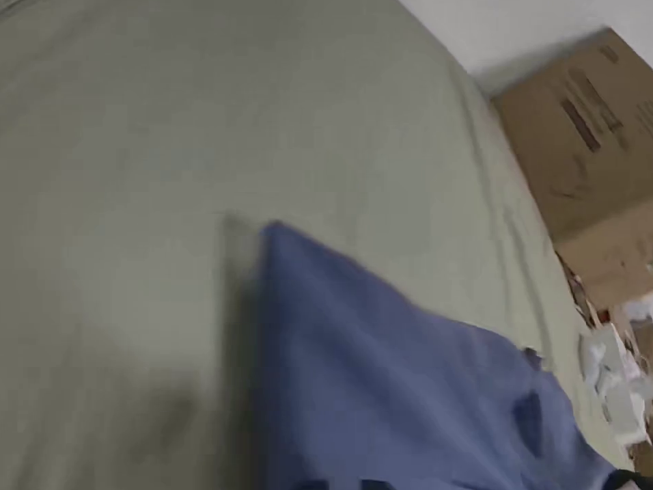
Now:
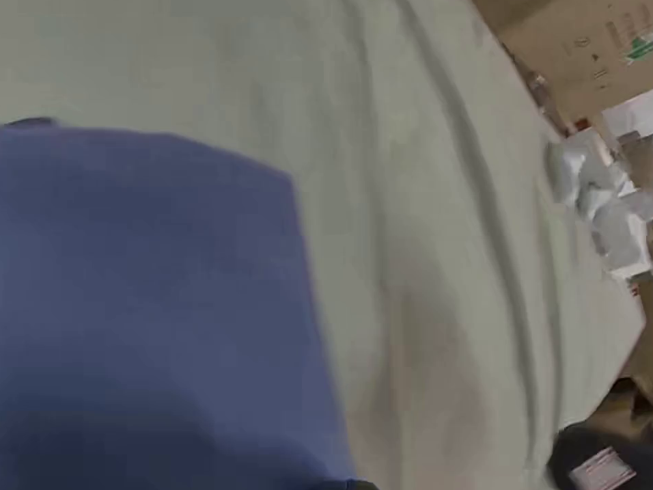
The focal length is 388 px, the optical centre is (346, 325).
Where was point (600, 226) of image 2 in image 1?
[608, 402]
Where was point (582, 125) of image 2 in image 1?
[604, 318]
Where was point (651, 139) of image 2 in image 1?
out of view
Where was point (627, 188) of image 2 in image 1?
[634, 373]
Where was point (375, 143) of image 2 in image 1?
[516, 346]
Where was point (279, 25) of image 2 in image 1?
[485, 270]
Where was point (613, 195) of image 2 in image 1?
[622, 378]
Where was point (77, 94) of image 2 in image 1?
[443, 302]
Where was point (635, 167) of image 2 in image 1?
[644, 352]
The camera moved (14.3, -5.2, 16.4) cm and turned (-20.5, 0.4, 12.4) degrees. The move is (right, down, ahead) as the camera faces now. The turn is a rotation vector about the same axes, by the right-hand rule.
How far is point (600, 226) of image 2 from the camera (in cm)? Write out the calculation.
Same point in image 1: (608, 402)
Lens distortion: too large to triangulate
Depth by eye ≈ 58.1 cm
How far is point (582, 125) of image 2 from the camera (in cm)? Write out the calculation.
Same point in image 1: (604, 318)
Lens distortion: too large to triangulate
Depth by eye ≈ 87.2 cm
